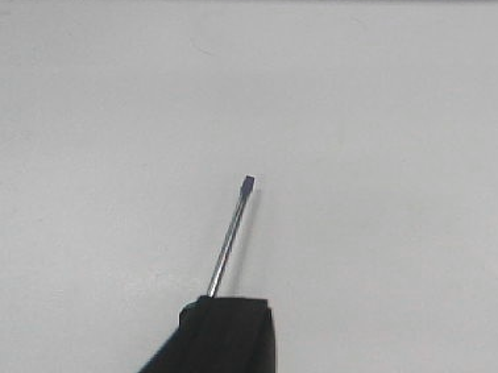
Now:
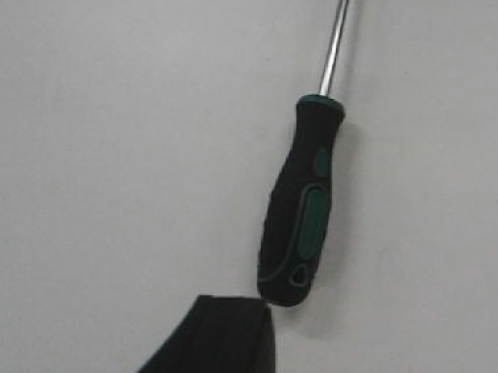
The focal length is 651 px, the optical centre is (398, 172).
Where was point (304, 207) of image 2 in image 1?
out of view
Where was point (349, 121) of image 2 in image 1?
hidden
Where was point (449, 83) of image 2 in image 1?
[327, 290]
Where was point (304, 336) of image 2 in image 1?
out of view
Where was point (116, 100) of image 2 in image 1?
[1, 316]
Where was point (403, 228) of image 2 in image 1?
out of view
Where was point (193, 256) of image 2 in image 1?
out of view
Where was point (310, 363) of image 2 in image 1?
out of view
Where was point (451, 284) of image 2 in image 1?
out of view
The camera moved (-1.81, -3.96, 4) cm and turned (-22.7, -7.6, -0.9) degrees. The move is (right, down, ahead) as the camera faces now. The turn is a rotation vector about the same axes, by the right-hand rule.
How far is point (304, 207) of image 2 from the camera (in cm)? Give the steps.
In image 1: out of view, so can't triangulate
Depth by eye ~ 32.0 cm
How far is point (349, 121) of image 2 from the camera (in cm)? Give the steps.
In image 1: hidden, so can't triangulate
Depth by eye ~ 36.1 cm
